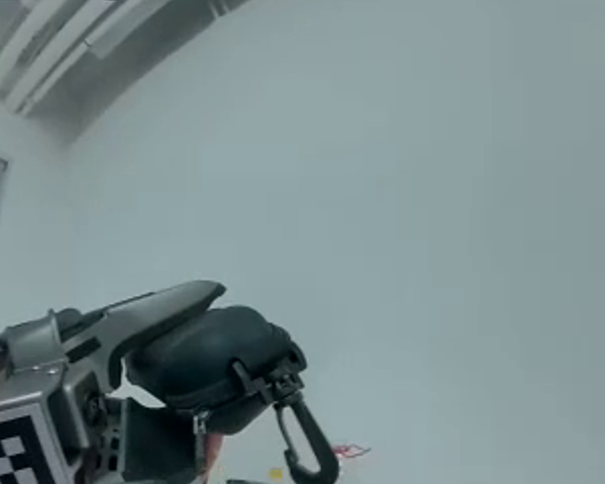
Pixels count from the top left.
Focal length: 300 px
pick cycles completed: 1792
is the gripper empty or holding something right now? holding something
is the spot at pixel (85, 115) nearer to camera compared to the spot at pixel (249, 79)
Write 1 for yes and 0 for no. 0
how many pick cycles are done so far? 1792 cycles
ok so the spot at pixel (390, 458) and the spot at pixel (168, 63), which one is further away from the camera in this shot the spot at pixel (168, 63)
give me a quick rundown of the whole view A grey gripper at the lower left is holding a dark rounded case with a black clip hanging off it. Most of the background is a plain pale wall, with pipes or beams near the ceiling at the top left. A bit of red wire-like stuff and something yellow show near the bottom edge.
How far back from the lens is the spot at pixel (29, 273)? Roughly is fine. 39 in
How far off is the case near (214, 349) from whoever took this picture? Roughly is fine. 5 in
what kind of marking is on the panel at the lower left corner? black and white square marker pattern
